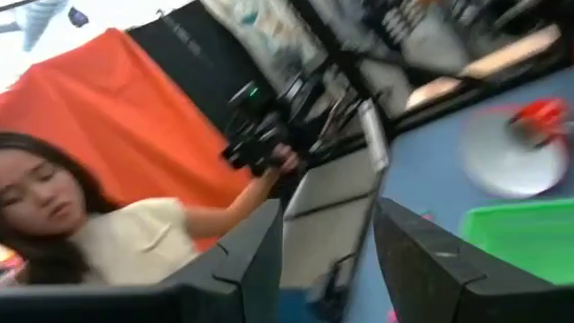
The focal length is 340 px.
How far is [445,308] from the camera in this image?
65 mm

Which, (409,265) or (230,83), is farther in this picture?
(230,83)

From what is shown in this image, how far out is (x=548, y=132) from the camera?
416 mm

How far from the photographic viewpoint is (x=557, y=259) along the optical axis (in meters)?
0.333

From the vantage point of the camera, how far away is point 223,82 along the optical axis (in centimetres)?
129.2

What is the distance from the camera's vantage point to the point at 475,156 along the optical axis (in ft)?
1.533

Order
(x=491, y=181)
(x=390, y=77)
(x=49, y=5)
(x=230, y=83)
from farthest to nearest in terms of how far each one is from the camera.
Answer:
(x=49, y=5) → (x=230, y=83) → (x=390, y=77) → (x=491, y=181)

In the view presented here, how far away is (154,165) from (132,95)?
0.239 m

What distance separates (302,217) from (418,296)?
691 mm

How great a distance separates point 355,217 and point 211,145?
2.088ft

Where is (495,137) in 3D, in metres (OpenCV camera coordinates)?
(0.286, -0.033, 0.455)

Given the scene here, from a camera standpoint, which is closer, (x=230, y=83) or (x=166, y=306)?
(x=166, y=306)

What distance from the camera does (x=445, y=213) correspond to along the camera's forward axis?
19.06 inches

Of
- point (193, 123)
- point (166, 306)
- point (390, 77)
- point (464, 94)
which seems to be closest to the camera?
point (166, 306)

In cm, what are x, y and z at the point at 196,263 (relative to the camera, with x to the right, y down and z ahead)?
(-1.7, 1.9, 6.5)

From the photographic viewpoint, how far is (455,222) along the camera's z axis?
1.506ft

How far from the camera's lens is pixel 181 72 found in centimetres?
122.7

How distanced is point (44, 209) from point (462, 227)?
0.648m

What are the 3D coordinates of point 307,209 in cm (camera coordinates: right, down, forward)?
(4.7, 10.8, 76.8)

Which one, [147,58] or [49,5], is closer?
[147,58]

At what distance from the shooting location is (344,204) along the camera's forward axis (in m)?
0.683

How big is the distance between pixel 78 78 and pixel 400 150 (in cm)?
90.5

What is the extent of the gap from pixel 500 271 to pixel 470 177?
503mm
